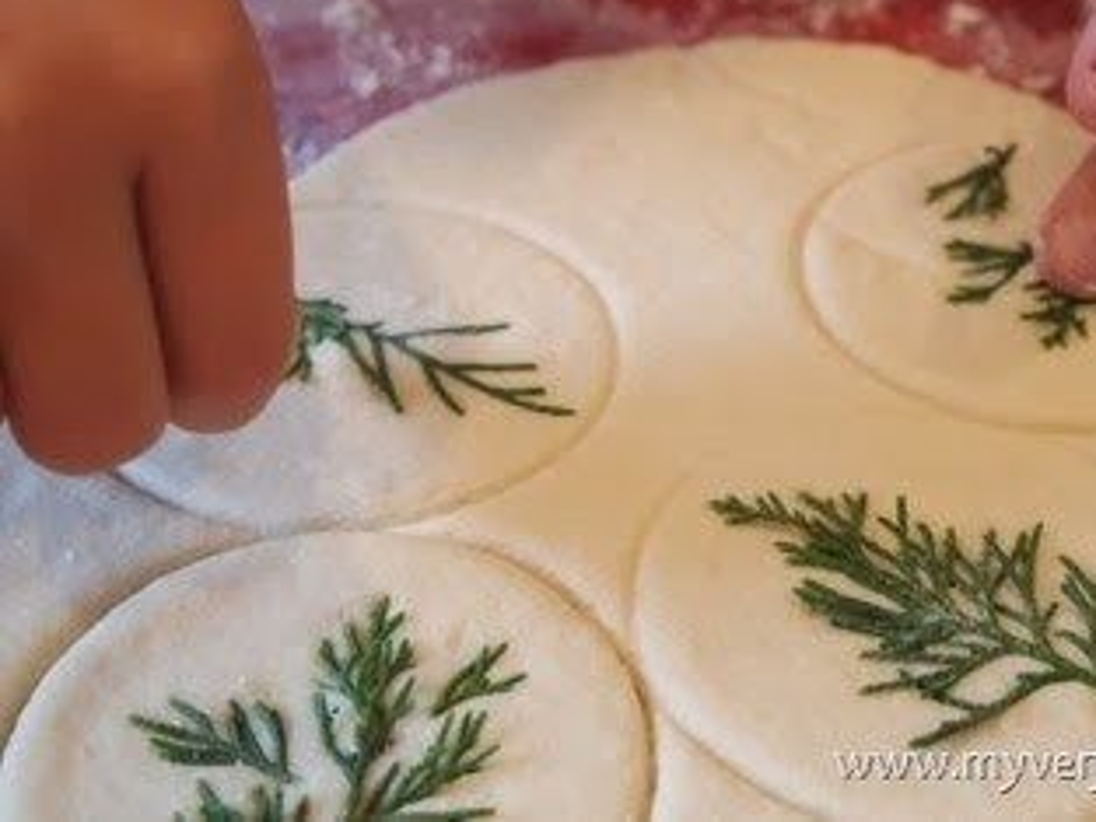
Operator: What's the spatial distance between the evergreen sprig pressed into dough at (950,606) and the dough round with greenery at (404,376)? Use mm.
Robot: 93 millimetres
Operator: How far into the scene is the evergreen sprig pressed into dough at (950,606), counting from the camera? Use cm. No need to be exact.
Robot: 46 centimetres
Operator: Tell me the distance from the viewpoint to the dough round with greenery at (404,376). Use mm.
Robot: 497 millimetres
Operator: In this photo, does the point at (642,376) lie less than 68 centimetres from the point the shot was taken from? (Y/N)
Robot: Y
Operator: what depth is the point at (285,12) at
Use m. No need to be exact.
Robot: 0.58 metres
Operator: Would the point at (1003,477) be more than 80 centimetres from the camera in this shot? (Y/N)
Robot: N
